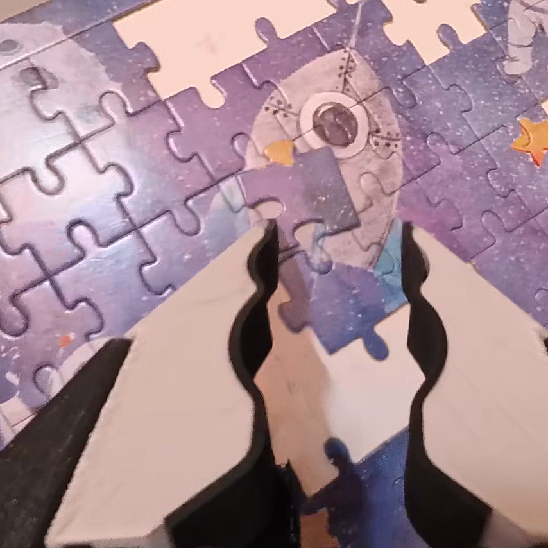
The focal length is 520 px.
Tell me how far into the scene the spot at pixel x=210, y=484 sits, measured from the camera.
70 millimetres
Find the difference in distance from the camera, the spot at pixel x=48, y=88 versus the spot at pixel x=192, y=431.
91 millimetres
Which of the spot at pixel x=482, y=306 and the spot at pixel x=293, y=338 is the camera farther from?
the spot at pixel x=293, y=338
